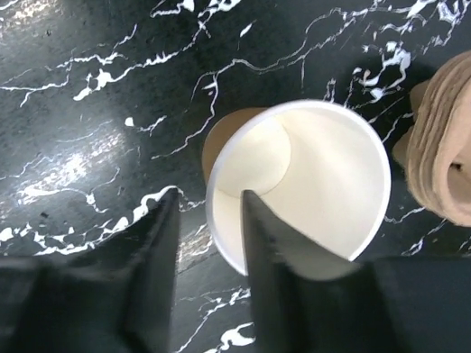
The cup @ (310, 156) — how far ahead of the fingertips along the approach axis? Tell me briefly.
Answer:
For the fingertips to be even with the cup @ (310, 156), the arm must advance 2.2 inches.
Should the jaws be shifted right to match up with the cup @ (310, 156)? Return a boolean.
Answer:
True
